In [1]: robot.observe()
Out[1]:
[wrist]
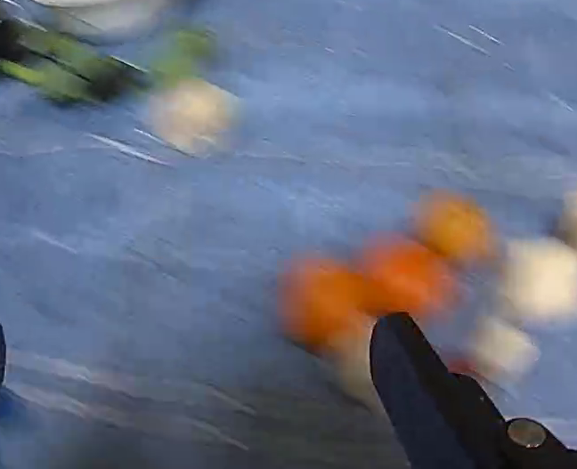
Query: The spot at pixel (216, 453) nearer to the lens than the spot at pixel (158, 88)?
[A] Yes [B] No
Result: A
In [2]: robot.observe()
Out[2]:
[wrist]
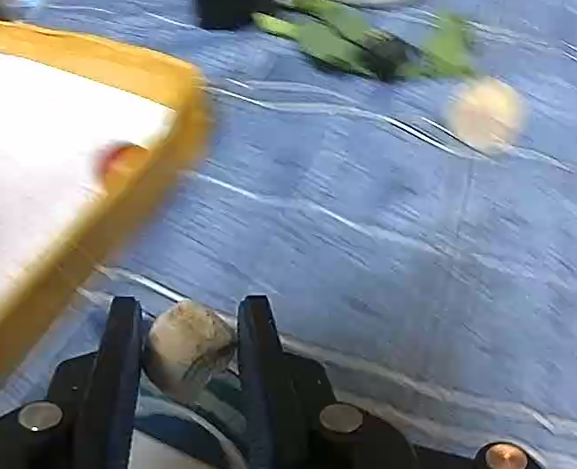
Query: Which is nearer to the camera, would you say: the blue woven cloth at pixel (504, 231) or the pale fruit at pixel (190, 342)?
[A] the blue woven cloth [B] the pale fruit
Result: B
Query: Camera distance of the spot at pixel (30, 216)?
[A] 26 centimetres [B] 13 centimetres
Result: A
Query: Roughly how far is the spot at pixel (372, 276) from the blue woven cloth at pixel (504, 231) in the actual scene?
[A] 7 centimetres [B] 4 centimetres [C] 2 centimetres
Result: A
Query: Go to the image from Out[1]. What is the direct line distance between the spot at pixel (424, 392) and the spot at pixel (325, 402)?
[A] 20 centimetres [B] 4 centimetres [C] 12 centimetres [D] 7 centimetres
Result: C
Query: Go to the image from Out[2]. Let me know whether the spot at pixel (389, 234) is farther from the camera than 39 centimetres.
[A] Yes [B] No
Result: B
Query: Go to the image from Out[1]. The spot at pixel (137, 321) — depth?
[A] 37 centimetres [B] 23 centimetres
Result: B
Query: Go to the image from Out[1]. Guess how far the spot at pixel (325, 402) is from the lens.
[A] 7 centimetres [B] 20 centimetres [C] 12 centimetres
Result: B
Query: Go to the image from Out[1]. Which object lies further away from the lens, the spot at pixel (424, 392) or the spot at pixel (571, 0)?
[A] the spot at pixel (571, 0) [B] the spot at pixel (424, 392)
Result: A
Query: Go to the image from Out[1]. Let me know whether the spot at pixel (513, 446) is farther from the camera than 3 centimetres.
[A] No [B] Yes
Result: B
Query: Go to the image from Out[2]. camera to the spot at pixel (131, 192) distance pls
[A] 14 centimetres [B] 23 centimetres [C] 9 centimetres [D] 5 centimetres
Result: B
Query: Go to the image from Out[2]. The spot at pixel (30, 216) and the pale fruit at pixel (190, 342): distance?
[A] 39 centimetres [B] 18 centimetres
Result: B
